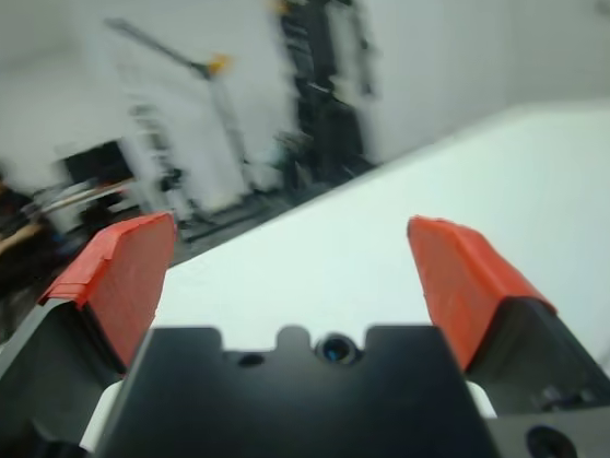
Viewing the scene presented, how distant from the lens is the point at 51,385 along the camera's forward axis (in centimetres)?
6.5

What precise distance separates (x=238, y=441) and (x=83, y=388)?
0.056 metres

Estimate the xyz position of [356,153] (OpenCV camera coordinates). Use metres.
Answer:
(0.366, -0.530, 2.391)

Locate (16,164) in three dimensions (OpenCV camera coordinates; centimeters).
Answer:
(-261.6, -58.9, 291.4)

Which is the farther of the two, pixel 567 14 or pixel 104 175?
pixel 104 175

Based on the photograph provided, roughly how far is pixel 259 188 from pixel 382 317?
3200mm

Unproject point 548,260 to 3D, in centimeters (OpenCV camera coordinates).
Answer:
(23.7, 3.1, 32.6)

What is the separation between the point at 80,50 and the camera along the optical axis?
9.193 feet

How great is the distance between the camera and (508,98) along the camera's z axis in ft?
10.513

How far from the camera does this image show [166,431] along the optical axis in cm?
4.2

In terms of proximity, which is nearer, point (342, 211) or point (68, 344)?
point (68, 344)

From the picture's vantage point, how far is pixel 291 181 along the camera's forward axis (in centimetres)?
284.2

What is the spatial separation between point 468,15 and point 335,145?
174.4 cm

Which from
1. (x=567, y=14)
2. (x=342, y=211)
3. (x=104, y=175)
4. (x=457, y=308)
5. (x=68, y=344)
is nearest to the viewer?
(x=68, y=344)

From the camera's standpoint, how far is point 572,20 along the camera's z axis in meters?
2.333

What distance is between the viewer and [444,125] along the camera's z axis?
10.385 feet

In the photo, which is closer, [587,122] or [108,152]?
[587,122]

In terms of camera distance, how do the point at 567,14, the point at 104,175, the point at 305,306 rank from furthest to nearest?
1. the point at 104,175
2. the point at 567,14
3. the point at 305,306

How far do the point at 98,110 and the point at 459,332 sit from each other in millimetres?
3608

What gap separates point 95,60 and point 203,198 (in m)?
1.458

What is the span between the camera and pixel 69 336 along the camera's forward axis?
0.071 m

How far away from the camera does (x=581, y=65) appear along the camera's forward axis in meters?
2.393

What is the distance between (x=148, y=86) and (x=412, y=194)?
312.3cm
